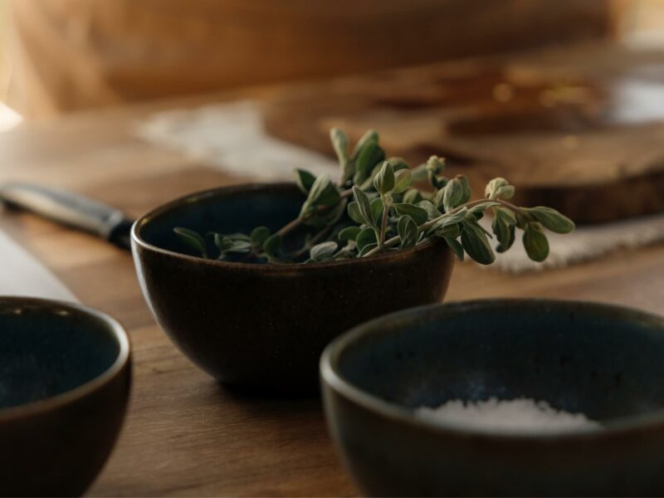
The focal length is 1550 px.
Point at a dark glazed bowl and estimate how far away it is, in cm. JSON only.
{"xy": [266, 296], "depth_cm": 52.6}
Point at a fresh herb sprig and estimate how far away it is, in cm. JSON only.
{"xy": [390, 214], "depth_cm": 58.6}
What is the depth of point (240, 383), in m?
0.564
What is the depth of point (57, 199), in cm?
80.5
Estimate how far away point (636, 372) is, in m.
0.483
